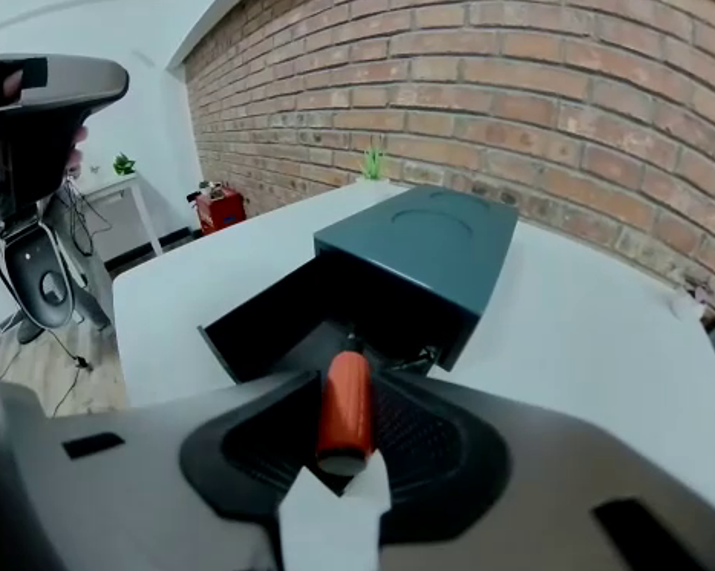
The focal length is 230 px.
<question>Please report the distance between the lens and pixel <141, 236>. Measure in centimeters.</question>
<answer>141.9 centimeters</answer>
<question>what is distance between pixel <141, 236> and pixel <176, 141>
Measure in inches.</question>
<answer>32.2 inches</answer>
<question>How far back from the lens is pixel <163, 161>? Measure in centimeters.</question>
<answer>126.1 centimeters</answer>
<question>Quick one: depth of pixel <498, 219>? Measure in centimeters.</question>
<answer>23.2 centimeters</answer>
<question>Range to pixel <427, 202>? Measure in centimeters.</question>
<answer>26.1 centimeters</answer>
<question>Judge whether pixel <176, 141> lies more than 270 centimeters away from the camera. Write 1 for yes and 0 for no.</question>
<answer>0</answer>
